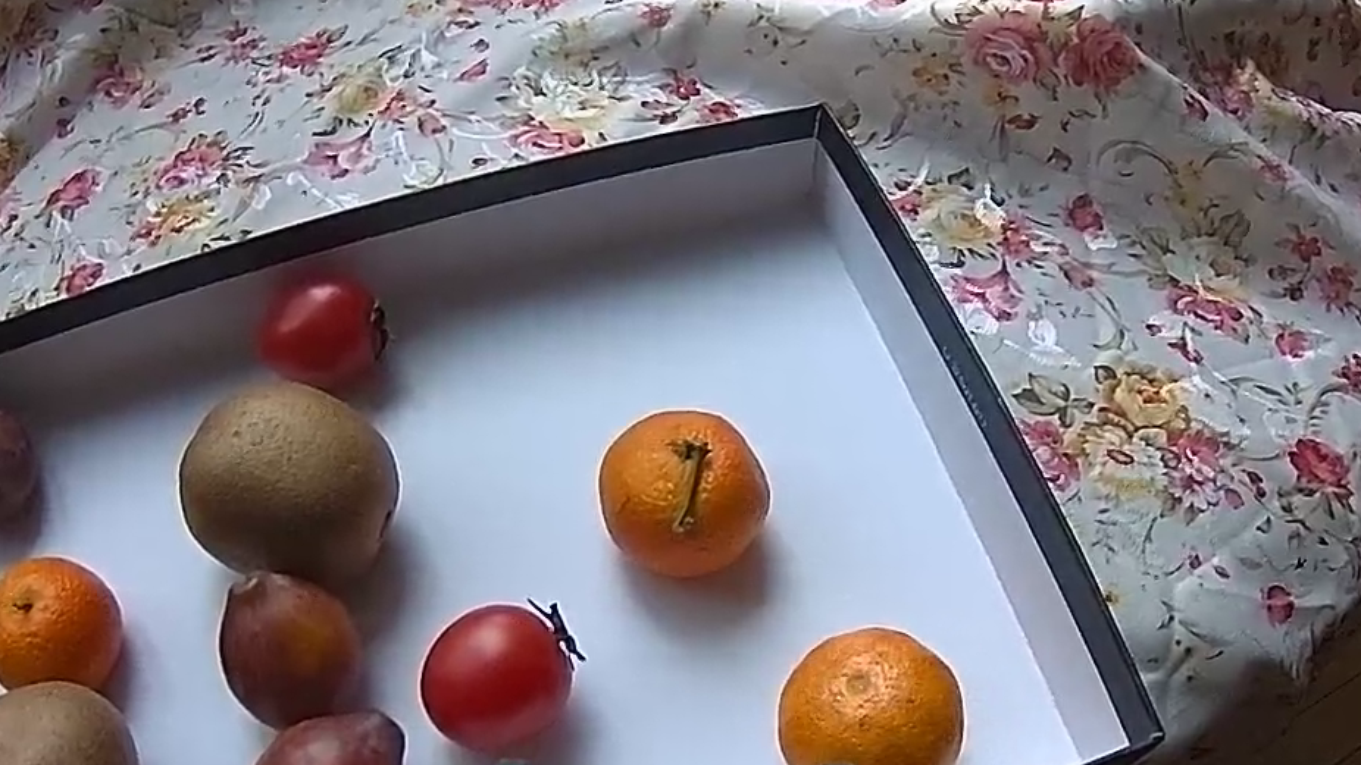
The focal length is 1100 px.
Would it be false to say the red tomato @ column 498, row 673 is to the left of the orange @ column 873, row 699 from the camera's view? no
Quick one: tapping the red tomato @ column 498, row 673 to move it nearer the orange @ column 873, row 699. left or right side, as seen in the image? left
